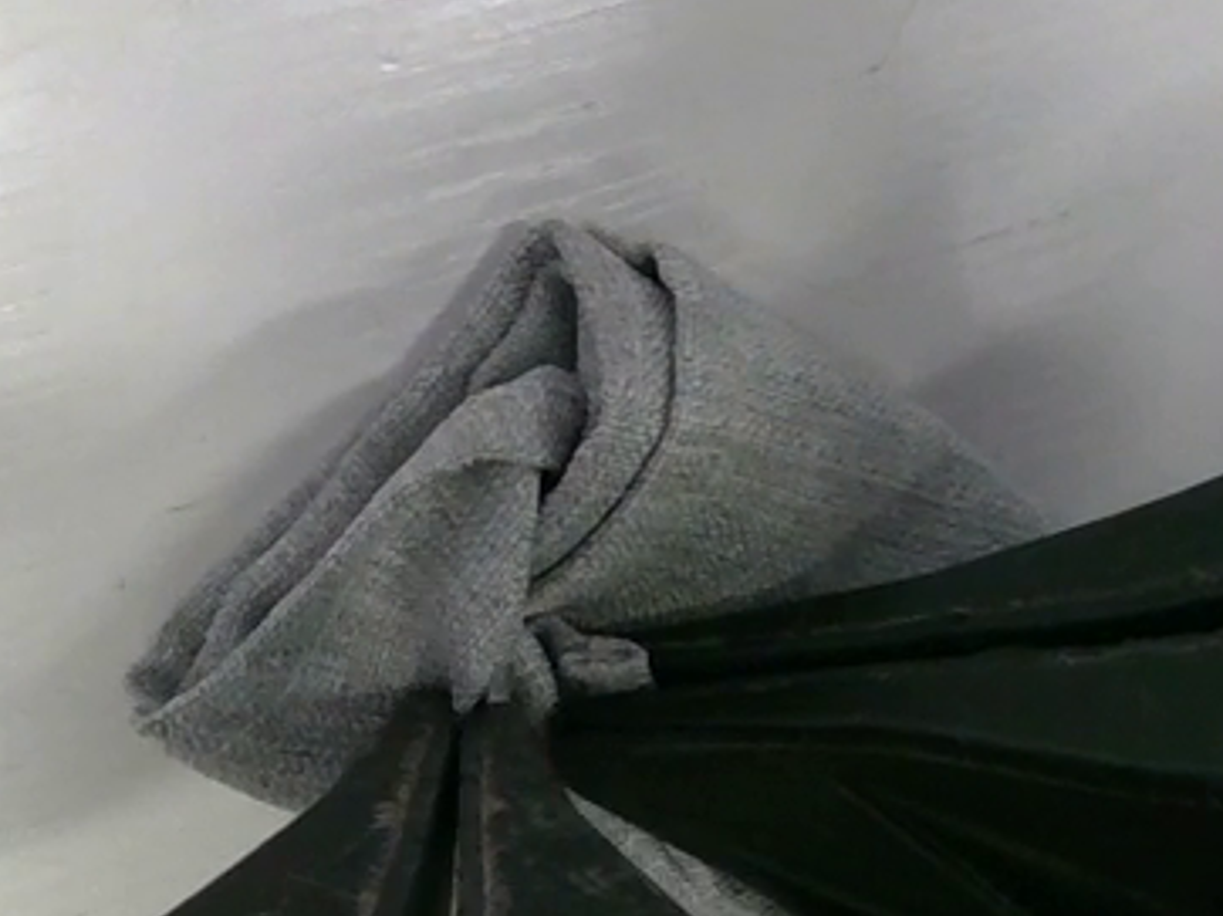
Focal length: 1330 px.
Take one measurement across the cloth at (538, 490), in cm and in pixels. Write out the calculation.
Real span ≈ 4.9 cm
Edge pixels: (463, 292), (615, 690)
Span in pixels = √((615 - 463)² + (690 - 292)²) = 426 px
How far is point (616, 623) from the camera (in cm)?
15.2
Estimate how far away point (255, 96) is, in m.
0.139
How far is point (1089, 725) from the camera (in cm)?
11.3
